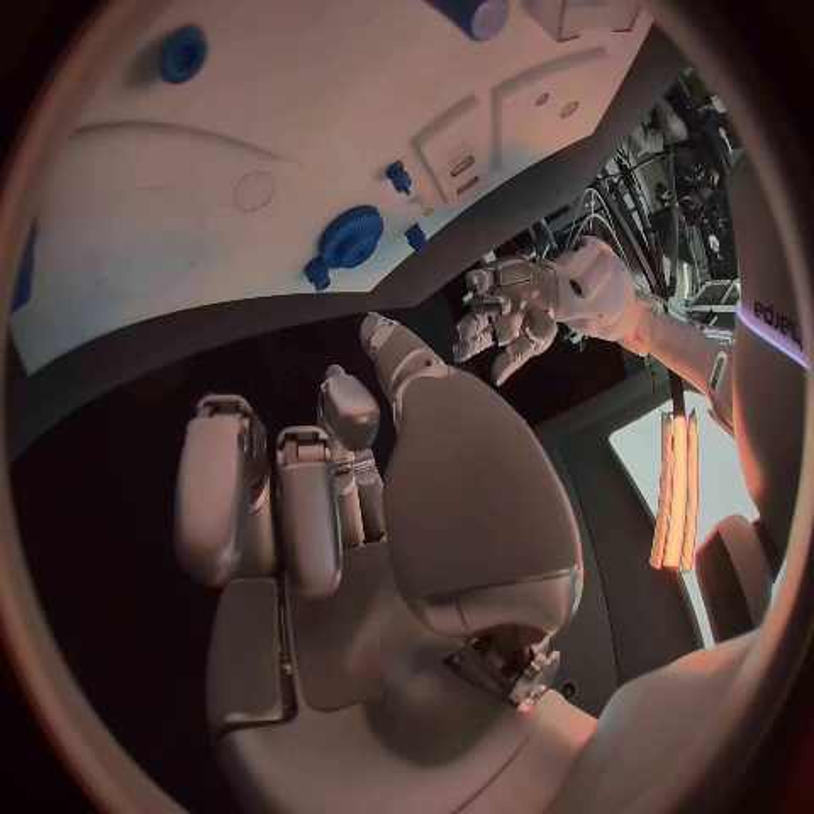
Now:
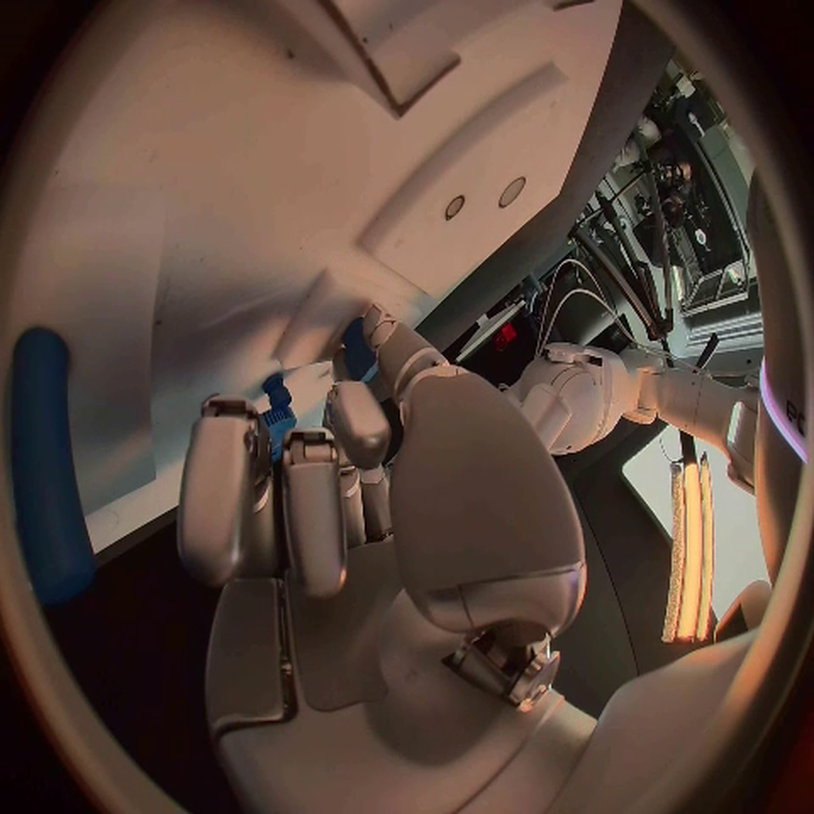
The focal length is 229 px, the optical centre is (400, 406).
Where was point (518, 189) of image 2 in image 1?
[571, 109]
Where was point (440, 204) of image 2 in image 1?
[535, 93]
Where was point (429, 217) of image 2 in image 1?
[528, 99]
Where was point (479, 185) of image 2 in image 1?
[554, 94]
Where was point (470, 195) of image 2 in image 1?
[549, 98]
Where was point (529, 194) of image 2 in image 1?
[575, 118]
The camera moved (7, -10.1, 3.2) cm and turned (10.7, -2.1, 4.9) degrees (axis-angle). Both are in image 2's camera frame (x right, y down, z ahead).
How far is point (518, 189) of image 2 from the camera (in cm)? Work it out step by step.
In image 1: (571, 109)
Lens distortion: too large to triangulate
Estimated depth ≈ 10.4 cm
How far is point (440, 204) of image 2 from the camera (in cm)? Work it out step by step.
In image 1: (535, 93)
Lens distortion: too large to triangulate
Estimated depth ≈ 8.6 cm
